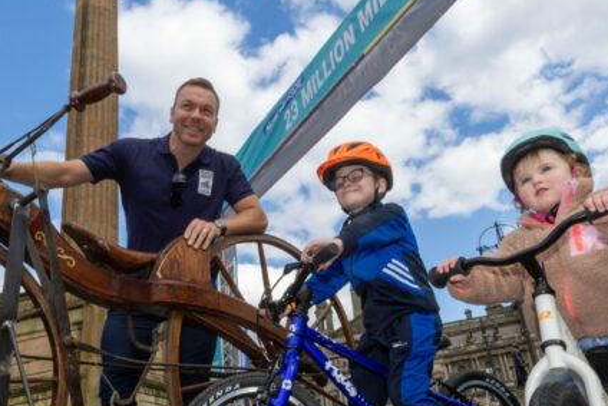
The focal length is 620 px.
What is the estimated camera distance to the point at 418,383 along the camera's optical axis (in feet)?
9.41

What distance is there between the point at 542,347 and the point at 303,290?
1118 mm

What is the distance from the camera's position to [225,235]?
3349 millimetres

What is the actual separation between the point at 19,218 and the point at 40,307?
0.41m

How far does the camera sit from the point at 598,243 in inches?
98.4

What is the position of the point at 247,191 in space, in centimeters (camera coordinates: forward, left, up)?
(386, 34, 6)

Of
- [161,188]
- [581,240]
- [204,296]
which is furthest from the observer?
[161,188]

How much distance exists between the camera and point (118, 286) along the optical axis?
2837 mm

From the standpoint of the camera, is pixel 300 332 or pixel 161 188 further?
pixel 161 188

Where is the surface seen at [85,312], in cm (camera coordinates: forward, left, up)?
(1102, 385, -194)

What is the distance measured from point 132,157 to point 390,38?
2.60 meters

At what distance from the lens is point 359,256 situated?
10.5 feet

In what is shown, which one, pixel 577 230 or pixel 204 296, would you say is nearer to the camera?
pixel 577 230

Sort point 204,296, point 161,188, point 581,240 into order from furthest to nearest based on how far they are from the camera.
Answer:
point 161,188 > point 204,296 > point 581,240

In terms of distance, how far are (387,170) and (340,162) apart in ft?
0.90

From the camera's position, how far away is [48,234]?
2.61 m

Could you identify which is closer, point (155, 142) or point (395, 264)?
point (395, 264)

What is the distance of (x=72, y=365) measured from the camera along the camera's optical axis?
2636 millimetres

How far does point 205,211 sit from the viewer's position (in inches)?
145

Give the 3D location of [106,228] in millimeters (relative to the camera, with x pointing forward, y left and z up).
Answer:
(12841, 4000, -553)

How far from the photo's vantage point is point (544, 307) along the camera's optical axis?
224 centimetres

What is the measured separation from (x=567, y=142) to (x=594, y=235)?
53cm

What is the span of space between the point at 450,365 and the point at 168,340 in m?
63.3
